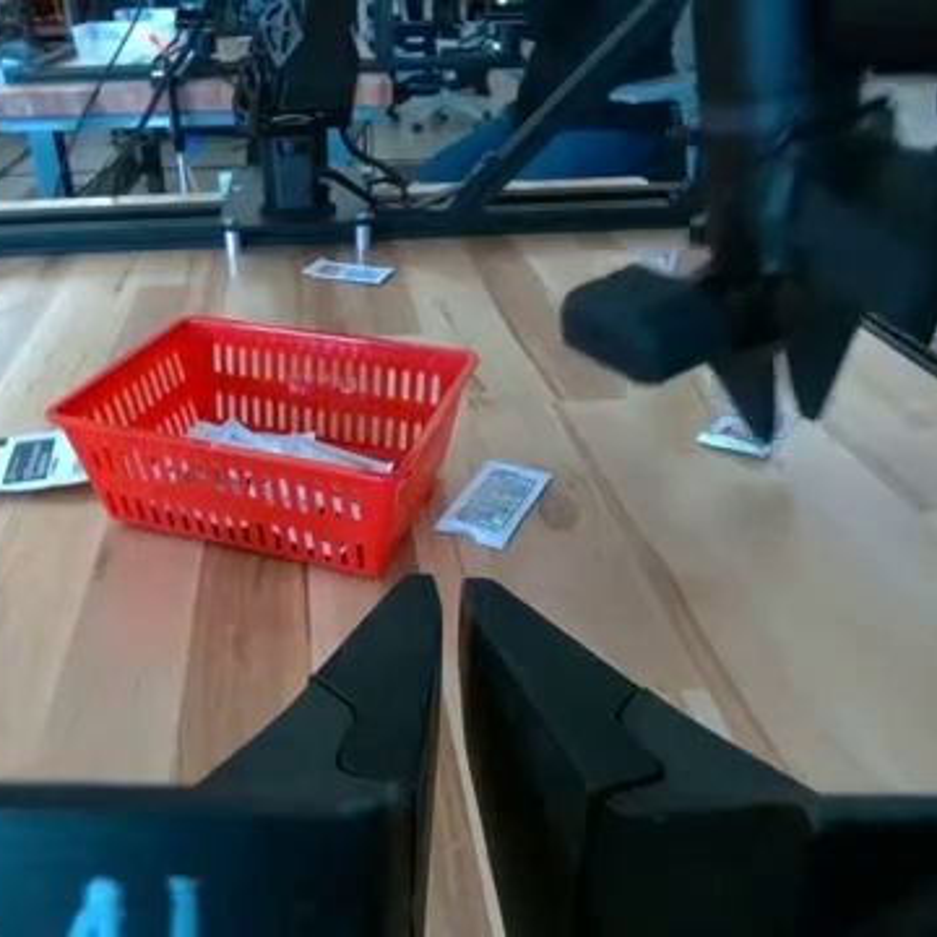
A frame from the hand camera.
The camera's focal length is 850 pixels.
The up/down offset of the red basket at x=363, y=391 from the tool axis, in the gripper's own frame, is 45 millimetres down.
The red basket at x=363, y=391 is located 303 millimetres from the end effector's fingertips.
